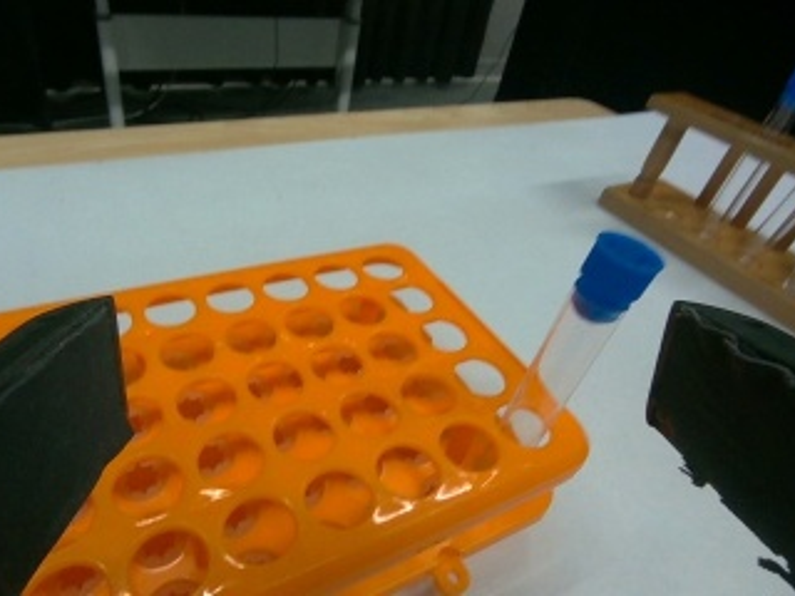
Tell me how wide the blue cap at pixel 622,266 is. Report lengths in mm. About 15 mm across.
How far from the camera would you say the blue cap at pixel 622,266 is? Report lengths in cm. Approximately 12.8 cm.
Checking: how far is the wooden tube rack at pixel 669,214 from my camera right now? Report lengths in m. Looks like 0.386 m.
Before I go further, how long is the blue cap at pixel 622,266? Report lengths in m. 0.021 m.
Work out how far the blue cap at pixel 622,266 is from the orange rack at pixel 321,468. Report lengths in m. ~0.094 m
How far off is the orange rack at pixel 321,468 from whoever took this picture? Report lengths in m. Maybe 0.152 m.
